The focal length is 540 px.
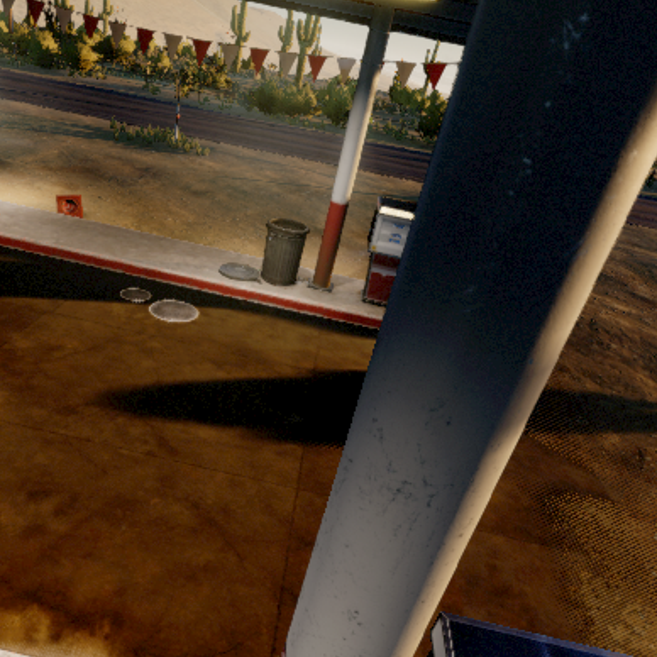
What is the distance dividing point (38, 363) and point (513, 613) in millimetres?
5040

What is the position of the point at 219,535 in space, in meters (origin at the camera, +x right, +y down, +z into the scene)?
(-0.86, 1.62, 4.11)

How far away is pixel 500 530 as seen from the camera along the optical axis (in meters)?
4.96

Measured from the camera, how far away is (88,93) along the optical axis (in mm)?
22936

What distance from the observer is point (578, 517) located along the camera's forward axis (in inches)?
216

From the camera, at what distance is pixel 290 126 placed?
25.9 meters

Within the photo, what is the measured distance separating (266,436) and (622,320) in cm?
829

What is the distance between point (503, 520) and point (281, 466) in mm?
2110

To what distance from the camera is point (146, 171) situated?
13277 mm

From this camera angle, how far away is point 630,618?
4.47 meters

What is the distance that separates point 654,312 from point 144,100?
2213 centimetres

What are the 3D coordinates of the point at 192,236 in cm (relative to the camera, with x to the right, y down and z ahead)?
(-261, -173, 1012)

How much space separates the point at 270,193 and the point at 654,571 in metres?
11.0

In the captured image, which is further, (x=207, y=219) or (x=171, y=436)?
(x=207, y=219)

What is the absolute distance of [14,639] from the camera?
3.05m

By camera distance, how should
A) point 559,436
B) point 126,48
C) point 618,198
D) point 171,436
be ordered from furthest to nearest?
1. point 126,48
2. point 559,436
3. point 171,436
4. point 618,198

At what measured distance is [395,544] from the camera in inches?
37.4

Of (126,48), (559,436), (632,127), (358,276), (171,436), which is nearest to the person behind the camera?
(632,127)

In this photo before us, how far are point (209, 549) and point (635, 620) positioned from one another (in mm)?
3444

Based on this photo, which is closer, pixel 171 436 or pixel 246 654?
pixel 246 654

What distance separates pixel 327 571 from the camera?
1.07 m

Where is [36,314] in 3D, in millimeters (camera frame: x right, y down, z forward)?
(-3625, -174, 6430)

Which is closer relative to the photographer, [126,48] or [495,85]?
[495,85]
